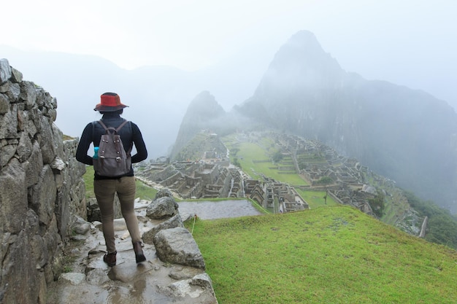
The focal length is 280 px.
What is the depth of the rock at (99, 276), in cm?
397.5
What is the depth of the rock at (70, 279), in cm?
395.3
